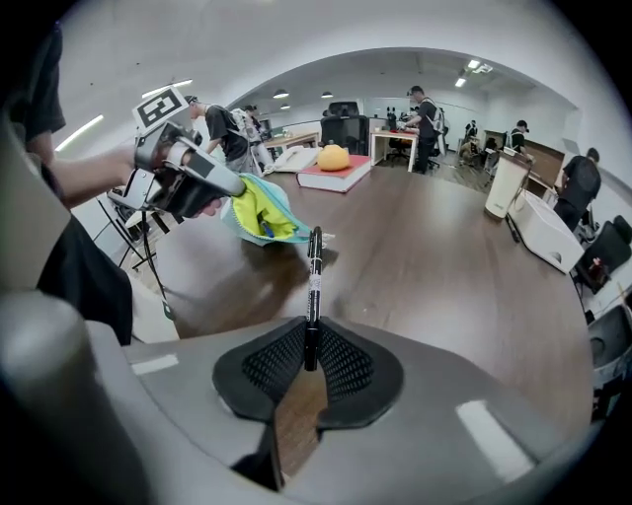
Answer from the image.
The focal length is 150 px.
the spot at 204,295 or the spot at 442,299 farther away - the spot at 204,295
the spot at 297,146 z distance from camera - 68.4 cm
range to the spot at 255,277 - 22.8 cm
